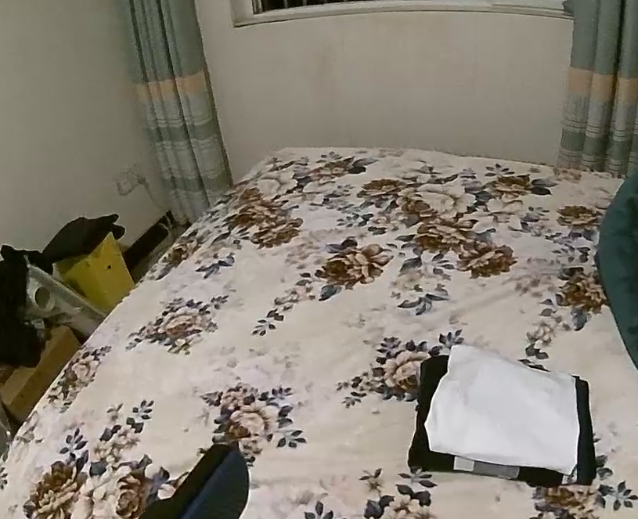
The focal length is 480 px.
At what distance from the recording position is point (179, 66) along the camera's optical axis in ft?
5.832

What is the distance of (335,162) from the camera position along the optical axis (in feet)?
4.928

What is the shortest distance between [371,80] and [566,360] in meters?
1.220

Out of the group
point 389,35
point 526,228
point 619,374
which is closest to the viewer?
point 619,374

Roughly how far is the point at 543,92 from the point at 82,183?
1.821m

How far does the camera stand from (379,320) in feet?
3.048

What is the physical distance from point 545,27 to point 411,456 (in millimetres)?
1277

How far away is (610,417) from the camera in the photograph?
0.648 m

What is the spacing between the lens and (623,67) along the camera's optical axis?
1.123 meters

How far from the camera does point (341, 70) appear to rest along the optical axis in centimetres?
165.1

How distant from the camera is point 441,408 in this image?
2.116 feet

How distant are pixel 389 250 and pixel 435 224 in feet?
0.474

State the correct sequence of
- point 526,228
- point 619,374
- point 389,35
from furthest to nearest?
point 389,35, point 526,228, point 619,374

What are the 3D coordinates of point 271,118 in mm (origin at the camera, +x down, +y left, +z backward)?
(-572, 213, -1908)

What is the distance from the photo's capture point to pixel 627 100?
1173 millimetres

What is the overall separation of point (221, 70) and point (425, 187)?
3.618 feet

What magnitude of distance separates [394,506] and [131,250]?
182.5 cm

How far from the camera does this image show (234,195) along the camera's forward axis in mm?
1490

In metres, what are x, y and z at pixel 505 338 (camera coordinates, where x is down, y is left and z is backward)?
(0.146, -0.343, -0.832)

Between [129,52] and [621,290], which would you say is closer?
[621,290]

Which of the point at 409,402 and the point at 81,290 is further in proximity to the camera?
the point at 81,290

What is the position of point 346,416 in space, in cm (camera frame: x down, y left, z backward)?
(25.7, -3.9, -76.4)
